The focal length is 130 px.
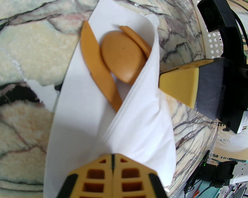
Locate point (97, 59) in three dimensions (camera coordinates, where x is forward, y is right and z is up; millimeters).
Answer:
(81, -10, 23)

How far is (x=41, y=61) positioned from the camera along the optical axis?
65 millimetres

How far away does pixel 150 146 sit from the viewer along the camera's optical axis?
0.359ft

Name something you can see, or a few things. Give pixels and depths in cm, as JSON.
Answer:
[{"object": "thin white paper napkin", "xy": [139, 124], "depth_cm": 9.8}]

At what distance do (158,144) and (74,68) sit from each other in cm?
10.2

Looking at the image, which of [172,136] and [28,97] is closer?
[28,97]

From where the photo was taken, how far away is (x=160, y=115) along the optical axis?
0.111 m

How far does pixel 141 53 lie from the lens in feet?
0.278

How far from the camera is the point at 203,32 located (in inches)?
9.06

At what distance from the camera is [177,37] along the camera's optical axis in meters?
0.151

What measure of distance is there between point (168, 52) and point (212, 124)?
14.21 inches

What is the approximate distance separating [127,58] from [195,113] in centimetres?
18.9

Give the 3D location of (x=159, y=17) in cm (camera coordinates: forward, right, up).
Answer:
(12.7, 5.6, 9.5)

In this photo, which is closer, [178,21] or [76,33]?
[76,33]

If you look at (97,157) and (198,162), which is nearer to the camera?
(97,157)

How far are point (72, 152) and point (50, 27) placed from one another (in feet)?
0.271

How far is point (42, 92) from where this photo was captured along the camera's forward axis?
0.067 metres

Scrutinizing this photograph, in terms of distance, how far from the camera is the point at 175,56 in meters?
0.145
